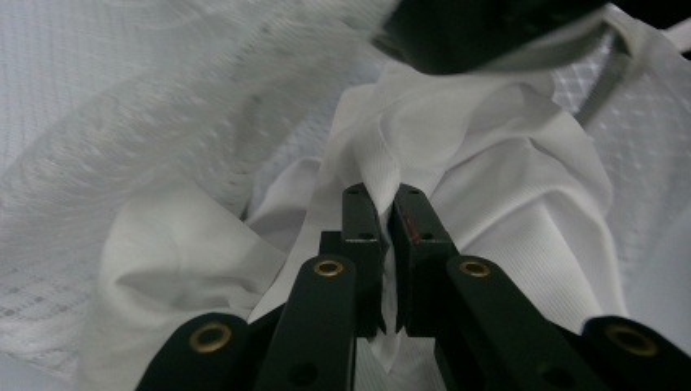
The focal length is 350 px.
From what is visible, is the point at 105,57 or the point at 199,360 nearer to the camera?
the point at 199,360

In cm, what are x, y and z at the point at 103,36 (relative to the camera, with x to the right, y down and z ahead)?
(-12.1, -8.0, 17.6)

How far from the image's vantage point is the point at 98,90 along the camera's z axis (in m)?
0.16

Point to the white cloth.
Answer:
(489, 202)

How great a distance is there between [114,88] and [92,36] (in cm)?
3.6

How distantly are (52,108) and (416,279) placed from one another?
177 millimetres

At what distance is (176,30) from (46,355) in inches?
6.27

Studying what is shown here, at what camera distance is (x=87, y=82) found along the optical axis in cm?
16.5

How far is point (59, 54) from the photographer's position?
6.56 inches

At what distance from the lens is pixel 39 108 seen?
15.6cm

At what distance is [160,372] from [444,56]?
6.5cm

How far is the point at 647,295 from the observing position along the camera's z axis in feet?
0.66

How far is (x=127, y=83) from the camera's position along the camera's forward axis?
165 millimetres

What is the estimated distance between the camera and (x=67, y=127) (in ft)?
0.49

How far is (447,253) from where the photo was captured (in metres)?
0.07

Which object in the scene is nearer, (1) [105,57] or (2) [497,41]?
(2) [497,41]

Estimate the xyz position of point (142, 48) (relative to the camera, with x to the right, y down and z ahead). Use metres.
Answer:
(-0.103, -0.075, 0.178)
